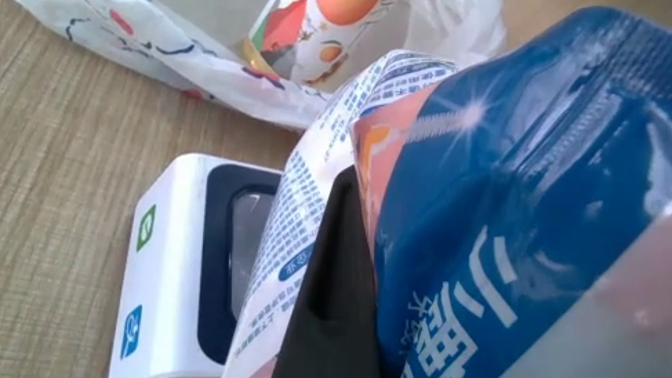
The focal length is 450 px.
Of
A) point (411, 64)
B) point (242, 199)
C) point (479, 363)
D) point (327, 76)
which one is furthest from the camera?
point (327, 76)

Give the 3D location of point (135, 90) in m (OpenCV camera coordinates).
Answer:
(-0.113, -0.056, 0.261)

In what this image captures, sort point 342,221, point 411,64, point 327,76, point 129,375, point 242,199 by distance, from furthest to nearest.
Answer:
point 327,76, point 242,199, point 129,375, point 411,64, point 342,221

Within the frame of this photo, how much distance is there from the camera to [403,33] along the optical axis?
1.359ft

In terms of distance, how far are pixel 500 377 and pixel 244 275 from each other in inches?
5.16

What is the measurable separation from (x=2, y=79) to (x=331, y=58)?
0.183 metres

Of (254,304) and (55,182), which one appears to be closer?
(254,304)

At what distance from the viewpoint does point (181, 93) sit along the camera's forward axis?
0.919ft

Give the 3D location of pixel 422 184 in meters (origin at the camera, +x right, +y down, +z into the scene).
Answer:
(0.012, -0.001, 0.063)

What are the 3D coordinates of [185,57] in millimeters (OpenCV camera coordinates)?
(-74, -65, 228)

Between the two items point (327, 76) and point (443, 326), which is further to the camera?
point (327, 76)

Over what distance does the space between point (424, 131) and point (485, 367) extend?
0.112ft

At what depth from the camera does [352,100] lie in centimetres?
12.8

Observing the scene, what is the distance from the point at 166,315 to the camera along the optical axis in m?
0.154

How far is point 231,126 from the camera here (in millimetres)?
291

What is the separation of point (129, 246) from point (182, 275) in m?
0.065

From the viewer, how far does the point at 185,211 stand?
17.8 cm

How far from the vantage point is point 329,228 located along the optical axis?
0.092 meters

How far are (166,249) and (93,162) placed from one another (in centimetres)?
8.3

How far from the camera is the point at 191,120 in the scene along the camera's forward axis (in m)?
0.275

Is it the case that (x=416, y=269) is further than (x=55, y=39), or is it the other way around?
(x=55, y=39)

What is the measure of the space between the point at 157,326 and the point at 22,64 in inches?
6.33

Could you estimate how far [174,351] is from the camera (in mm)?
146
